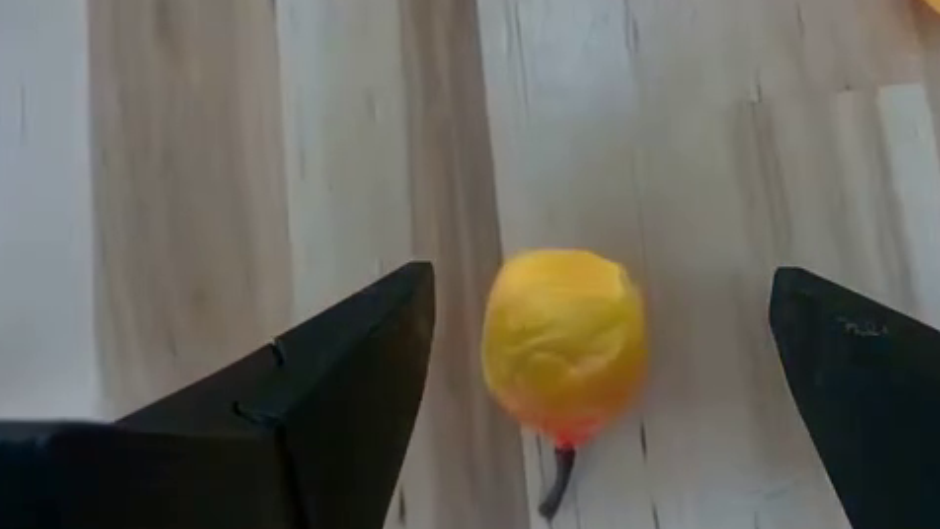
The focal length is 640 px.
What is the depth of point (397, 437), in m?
0.089
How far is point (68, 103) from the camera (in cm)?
14.1
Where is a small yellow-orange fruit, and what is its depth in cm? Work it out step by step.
Position in the image: (565, 340)
Edge pixels: (486, 385), (644, 385)
Apparent size = 644 - 486 = 158 px
Physical size: about 2.6 cm
Depth = focal length * physical size / apparent size = 640 * 2.6 / 158 = 10.5 cm
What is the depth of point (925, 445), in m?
0.069
